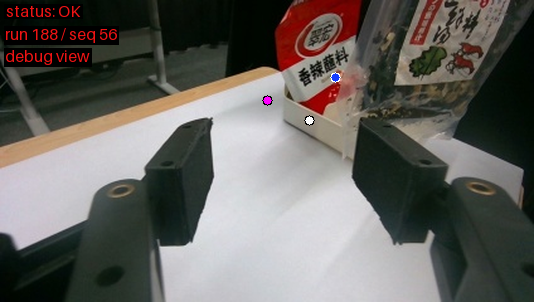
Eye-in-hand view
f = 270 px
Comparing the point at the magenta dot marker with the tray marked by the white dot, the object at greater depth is the point at the magenta dot marker.
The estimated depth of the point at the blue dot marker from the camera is 47 centimeters.
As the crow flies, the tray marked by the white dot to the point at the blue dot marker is 9 centimeters.
